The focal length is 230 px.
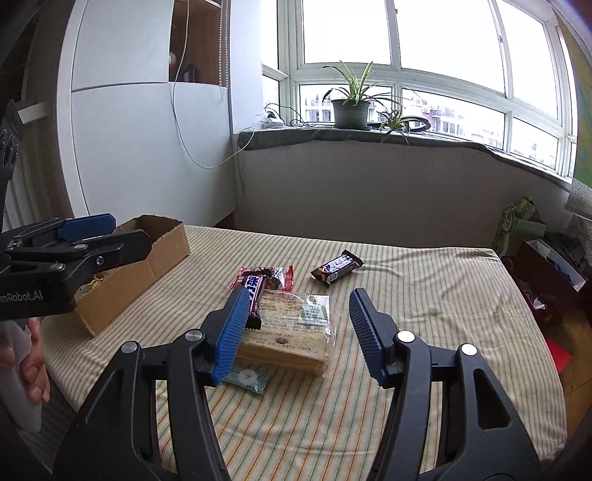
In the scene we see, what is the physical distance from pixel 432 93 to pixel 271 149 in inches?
46.53

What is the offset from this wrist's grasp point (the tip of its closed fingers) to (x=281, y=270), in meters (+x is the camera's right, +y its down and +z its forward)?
(-0.022, 0.014, 0.182)

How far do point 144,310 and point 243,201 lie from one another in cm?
72.3

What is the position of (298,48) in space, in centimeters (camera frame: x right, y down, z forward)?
(0.9, -124.1, 115.3)

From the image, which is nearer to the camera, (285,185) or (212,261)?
(212,261)

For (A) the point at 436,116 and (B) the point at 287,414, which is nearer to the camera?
(B) the point at 287,414

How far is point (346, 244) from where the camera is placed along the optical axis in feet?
1.341

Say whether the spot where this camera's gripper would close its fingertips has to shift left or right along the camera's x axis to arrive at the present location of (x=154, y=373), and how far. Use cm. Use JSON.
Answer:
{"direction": "left", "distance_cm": 5.3}

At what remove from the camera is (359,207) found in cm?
78.6

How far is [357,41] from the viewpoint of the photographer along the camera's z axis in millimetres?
1059

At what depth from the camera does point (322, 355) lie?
18.3cm

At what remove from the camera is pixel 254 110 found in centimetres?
93.7

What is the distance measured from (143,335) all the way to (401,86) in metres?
1.640

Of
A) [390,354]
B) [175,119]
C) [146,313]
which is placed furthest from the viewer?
[175,119]

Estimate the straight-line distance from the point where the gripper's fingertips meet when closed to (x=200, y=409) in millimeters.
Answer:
90

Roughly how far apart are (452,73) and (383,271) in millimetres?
1575

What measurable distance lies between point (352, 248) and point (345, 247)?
13 mm

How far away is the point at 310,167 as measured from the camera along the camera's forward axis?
0.780 meters

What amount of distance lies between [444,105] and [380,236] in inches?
44.15

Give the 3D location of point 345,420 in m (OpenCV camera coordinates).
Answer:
(0.041, 0.161, 0.145)

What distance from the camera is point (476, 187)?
621 millimetres

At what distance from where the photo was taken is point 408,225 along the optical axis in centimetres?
76.1

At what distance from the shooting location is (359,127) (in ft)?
2.443

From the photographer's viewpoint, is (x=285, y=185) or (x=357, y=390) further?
(x=285, y=185)

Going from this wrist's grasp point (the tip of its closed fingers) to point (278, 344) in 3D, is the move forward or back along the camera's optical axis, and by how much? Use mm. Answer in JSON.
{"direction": "forward", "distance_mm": 63}

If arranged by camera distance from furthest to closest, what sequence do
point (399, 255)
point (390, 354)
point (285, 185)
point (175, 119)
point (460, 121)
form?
point (460, 121)
point (285, 185)
point (175, 119)
point (399, 255)
point (390, 354)

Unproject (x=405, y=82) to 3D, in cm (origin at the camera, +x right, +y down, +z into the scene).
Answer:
(69.0, -96.3, 109.2)
